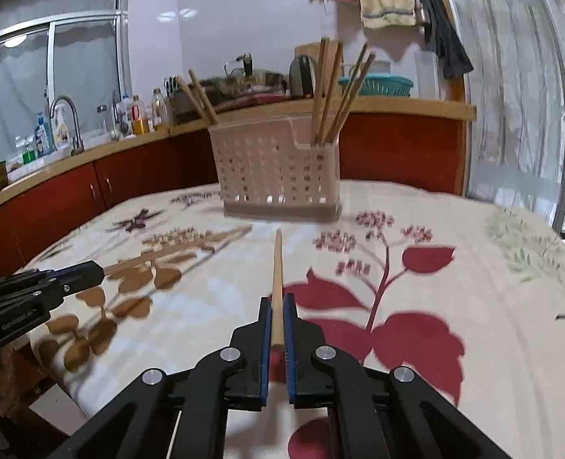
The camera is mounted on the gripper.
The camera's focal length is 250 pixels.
[request] how far away is pixel (300, 295) from the camera in this shot
A: 21.2 cm
B: 11.4 cm
[reply] A
[request] How far apart are pixel (325, 257) and pixel (313, 199) in real space, point to point?
A: 5.3 cm
B: 10.0 cm
[reply] B
[request] Looking at this photo, is pixel (303, 165) farther from the camera than pixel (211, 384)?
A: Yes
B: No
[reply] A
[request] Is pixel (161, 54) or pixel (325, 257) the nearer one?
A: pixel (325, 257)
B: pixel (161, 54)
[reply] A
